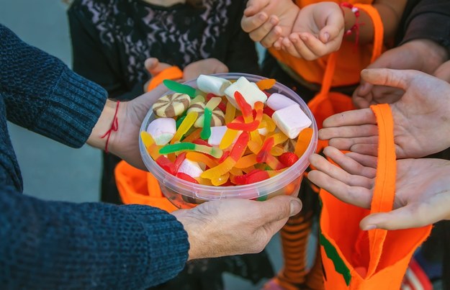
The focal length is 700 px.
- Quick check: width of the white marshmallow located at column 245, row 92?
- 3.2 cm
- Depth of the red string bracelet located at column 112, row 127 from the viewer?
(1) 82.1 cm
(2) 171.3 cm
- 1
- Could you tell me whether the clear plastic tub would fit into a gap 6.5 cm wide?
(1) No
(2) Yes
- 1
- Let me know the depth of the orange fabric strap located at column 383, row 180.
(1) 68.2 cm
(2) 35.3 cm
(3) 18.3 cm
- 1
